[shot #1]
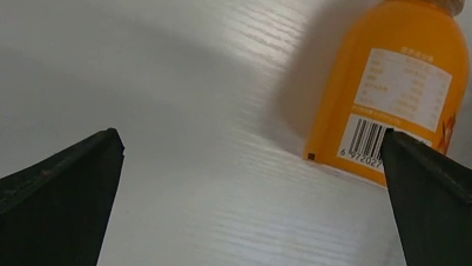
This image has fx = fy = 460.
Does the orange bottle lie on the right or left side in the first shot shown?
right
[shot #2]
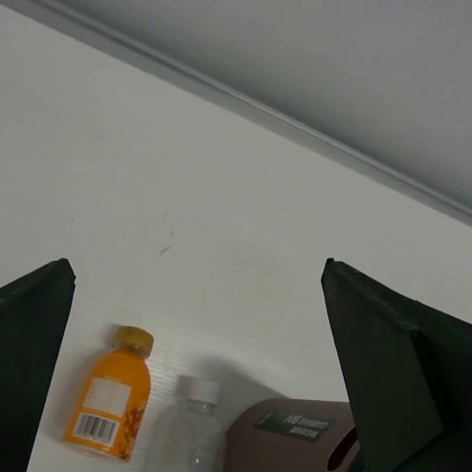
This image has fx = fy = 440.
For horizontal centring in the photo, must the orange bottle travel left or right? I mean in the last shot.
right
